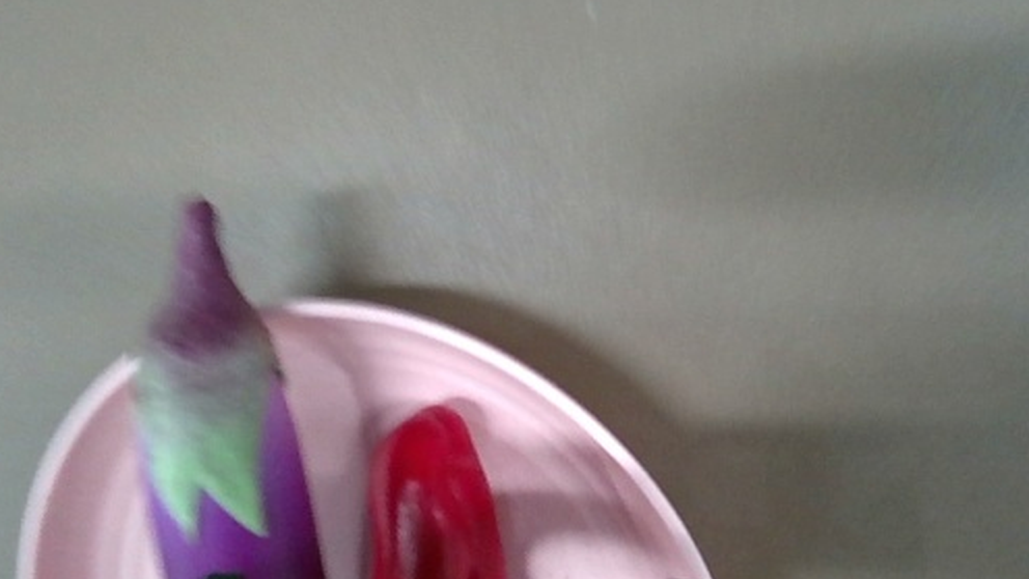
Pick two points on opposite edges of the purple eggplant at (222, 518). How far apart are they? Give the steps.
True span ≈ 3.3 cm
Endpoints: (156, 531), (309, 503)
Span in the image = √((309 − 156)² + (531 − 503)²) = 156 px
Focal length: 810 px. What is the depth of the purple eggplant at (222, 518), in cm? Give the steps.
Depth = focal length × true span ÷ span in the image = 810 × 3.3 ÷ 156 = 17.1 cm
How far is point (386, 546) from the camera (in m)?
0.186
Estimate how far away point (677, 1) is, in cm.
18.4
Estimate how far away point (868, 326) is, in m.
0.185
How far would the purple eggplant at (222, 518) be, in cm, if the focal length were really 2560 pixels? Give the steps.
Depth = focal length × true span ÷ span in the image = 2560 × 3.3 ÷ 156 = 54.2 cm
